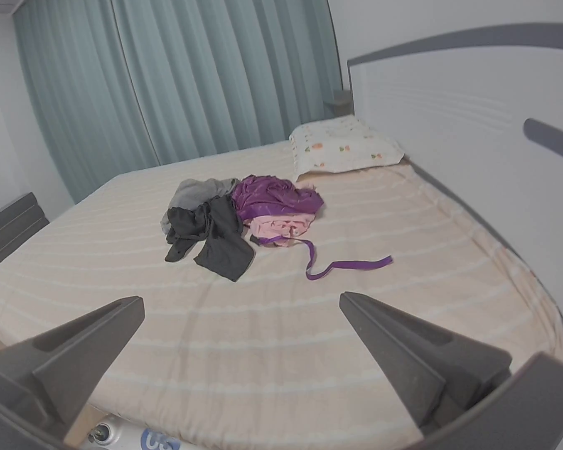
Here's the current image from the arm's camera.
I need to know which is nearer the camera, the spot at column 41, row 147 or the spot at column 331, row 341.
the spot at column 331, row 341
